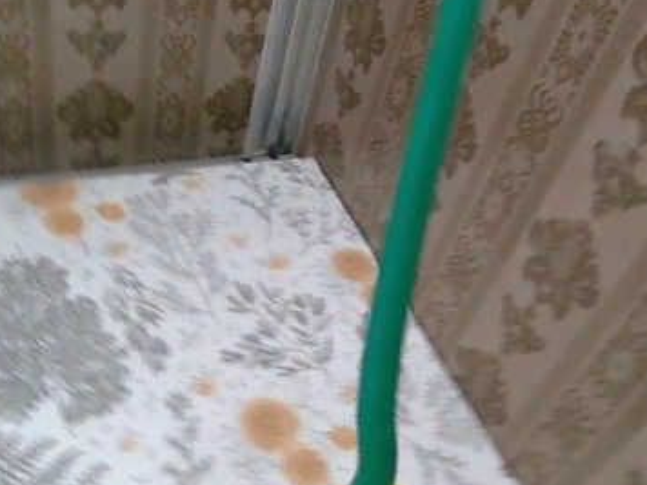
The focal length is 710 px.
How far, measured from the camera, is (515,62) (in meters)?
0.457

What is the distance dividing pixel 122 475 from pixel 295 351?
15.7 cm

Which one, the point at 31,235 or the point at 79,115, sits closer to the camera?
the point at 31,235

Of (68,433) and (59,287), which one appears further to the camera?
(59,287)

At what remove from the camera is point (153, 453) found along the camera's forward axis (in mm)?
465

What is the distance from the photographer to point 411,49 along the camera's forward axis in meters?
0.556

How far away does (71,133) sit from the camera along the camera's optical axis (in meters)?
0.681

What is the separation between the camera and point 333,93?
678 millimetres

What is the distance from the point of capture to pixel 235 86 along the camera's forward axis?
2.353 feet

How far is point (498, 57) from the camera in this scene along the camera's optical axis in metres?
0.470

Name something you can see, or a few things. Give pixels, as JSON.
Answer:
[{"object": "green cable", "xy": [402, 235]}]

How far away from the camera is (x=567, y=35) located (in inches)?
16.31

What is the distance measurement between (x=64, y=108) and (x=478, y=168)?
38.6 cm

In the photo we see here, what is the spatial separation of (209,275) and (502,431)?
261 mm

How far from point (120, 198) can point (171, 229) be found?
5.6 cm

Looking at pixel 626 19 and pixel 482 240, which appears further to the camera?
pixel 482 240

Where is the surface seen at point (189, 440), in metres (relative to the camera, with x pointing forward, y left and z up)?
(0.476, 0.089, -0.132)

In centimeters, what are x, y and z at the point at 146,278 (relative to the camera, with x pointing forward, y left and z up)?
(56.8, 13.9, -2.9)
